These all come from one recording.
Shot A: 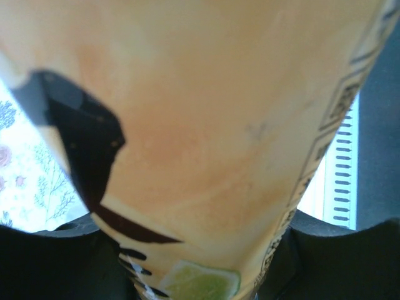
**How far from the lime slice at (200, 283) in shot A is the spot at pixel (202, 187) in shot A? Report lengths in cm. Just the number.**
4.0

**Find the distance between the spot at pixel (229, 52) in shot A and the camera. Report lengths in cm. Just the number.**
4.0

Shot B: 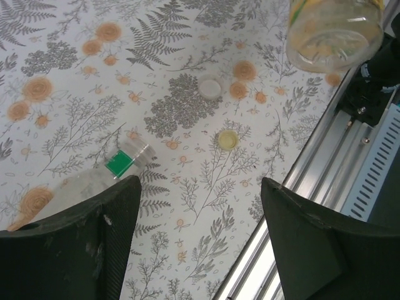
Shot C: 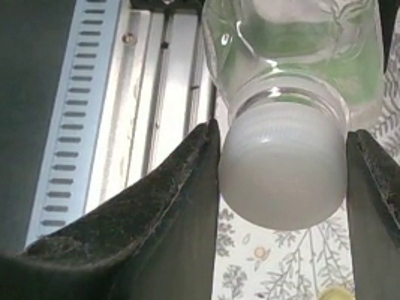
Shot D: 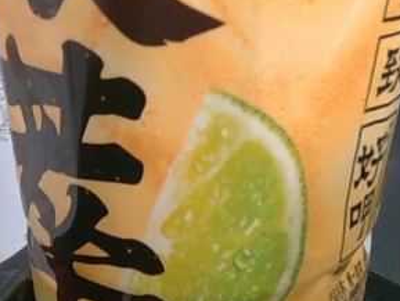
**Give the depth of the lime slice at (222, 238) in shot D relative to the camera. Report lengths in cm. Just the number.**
6.3

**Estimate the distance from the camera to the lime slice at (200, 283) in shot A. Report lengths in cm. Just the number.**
7.6

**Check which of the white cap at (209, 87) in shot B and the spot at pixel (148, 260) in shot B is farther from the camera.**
white cap at (209, 87) in shot B

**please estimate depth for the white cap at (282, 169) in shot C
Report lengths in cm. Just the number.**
14.3

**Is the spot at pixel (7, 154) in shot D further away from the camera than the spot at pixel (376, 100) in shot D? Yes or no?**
Yes.

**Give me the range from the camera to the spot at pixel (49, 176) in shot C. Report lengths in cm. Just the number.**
50.0

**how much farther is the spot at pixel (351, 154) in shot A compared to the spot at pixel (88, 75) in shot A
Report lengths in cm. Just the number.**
27.9

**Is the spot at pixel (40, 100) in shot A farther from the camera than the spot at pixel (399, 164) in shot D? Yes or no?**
No.

